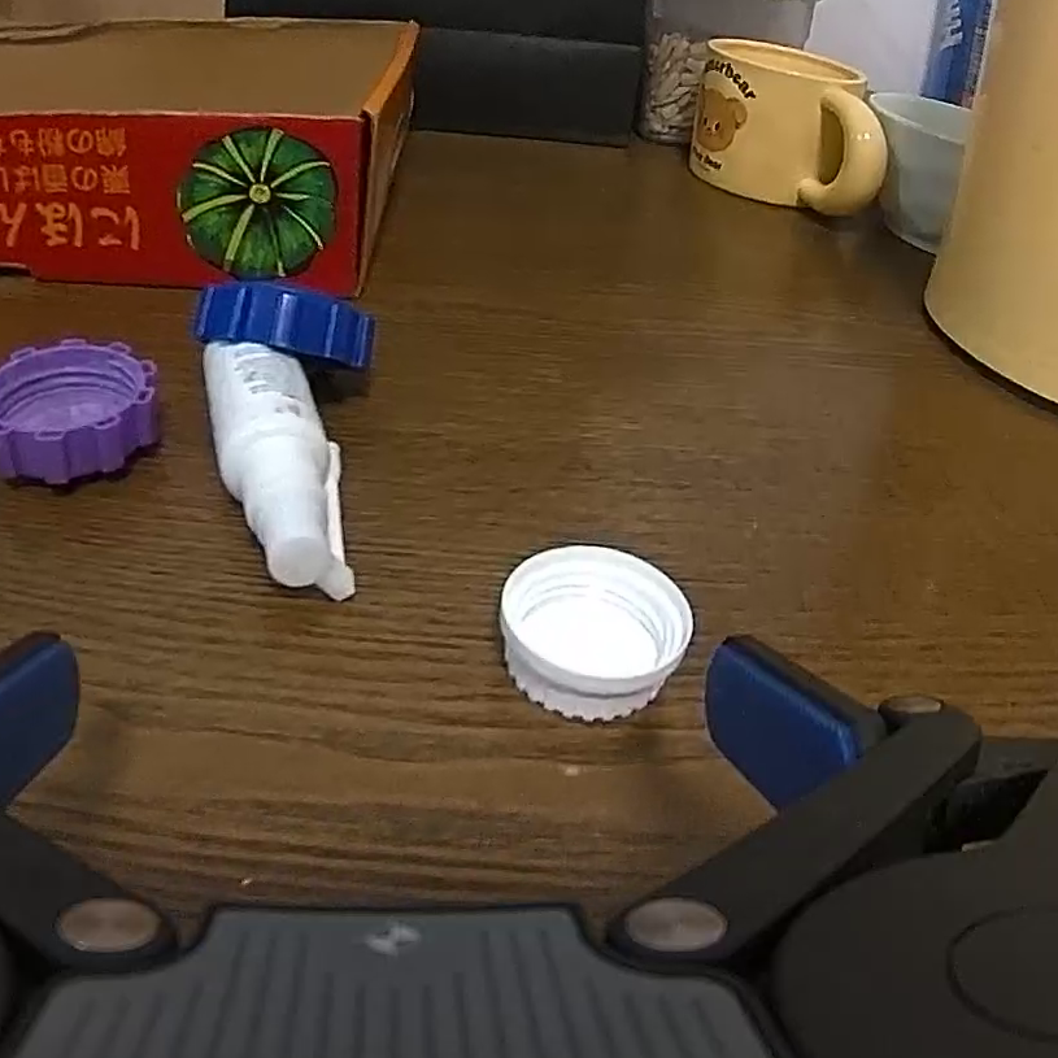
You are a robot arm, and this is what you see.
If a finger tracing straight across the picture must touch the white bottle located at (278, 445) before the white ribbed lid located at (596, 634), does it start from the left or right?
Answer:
left
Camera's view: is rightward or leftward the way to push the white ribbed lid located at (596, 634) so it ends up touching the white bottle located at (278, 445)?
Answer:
leftward
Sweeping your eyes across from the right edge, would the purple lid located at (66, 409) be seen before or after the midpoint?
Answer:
after
